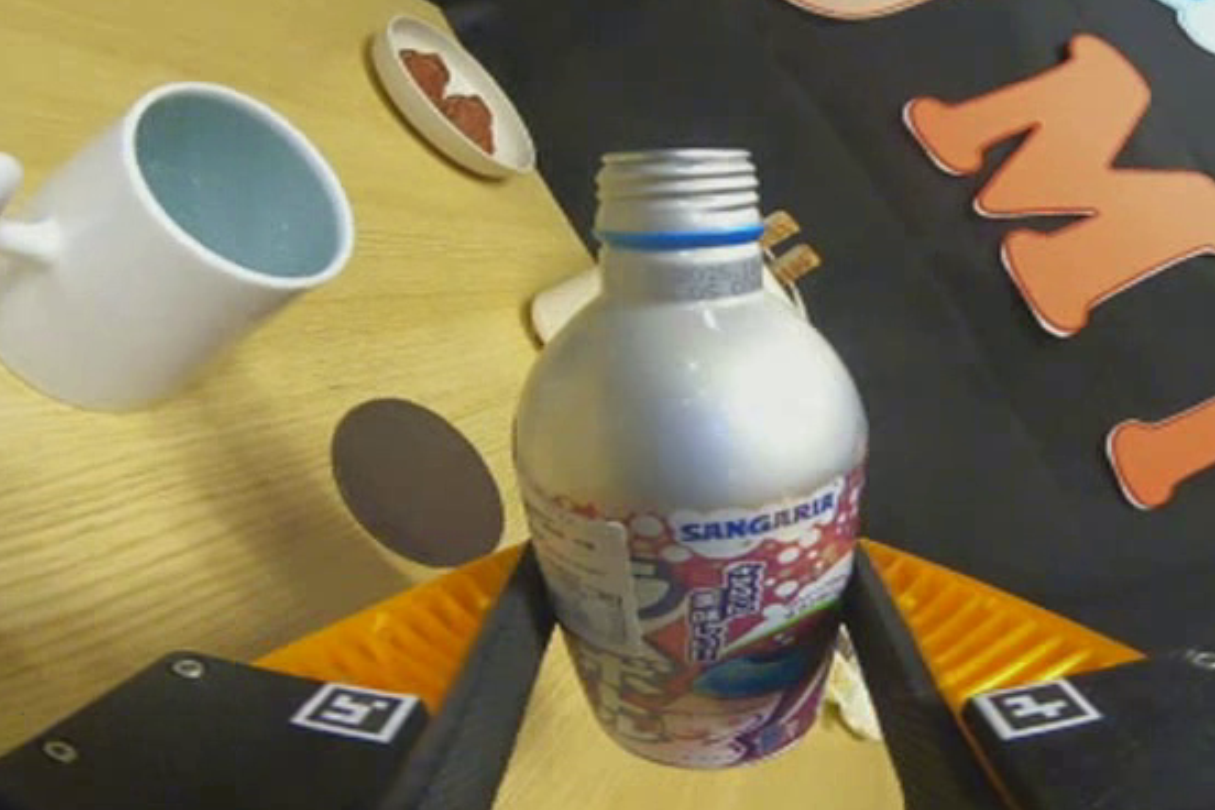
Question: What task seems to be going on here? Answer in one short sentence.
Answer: A gripper seems to be picking up or placing a bottle.

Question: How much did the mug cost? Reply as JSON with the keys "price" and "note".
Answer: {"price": null, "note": "The photo doesn't show what the mug cost."}

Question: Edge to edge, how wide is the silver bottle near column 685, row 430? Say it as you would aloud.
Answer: six centimetres

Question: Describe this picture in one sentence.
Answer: A gripper with orange and black fingers holds an open silver bottle over a light wooden surface, with a white mug, a dark round disc, a small white dish and orange letter cutouts on black around it.

